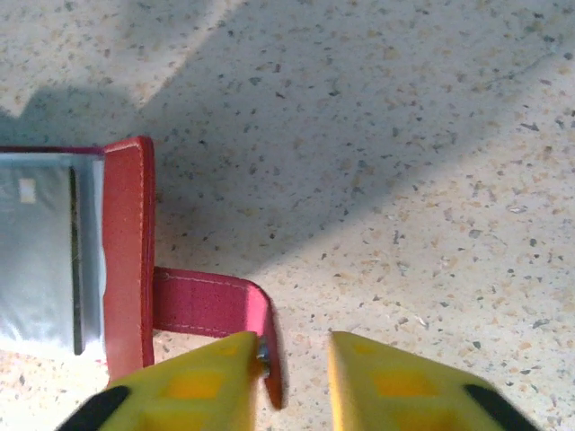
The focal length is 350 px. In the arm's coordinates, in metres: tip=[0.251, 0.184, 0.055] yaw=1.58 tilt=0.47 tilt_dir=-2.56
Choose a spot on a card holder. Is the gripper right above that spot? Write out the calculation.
Card holder: at (140, 296)
Where the gripper would land: (325, 299)
Gap right in the picture ≈ -0.057 m
Gap up in the picture ≈ 0.007 m
Picture right, in the arm's axes = (cos(yaw), sin(yaw)) = (cos(1.58), sin(1.58)) = (-0.009, 1.000)
Picture up, in the arm's axes = (-sin(yaw), cos(yaw)) = (-1.000, -0.009)
Move = gap right × picture right + gap up × picture up = -0.057 × (-0.009, 1.000) + 0.007 × (-1.000, -0.009) = (-0.006, -0.057) m
Goal = tip + move = (0.251, 0.184) + (-0.006, -0.057) = (0.245, 0.127) m
Distance to move = √((-0.006)² + (-0.057)²) = 0.057 m
Lined up (within 0.02 m)? 0.057 ≥ 0.02, so no
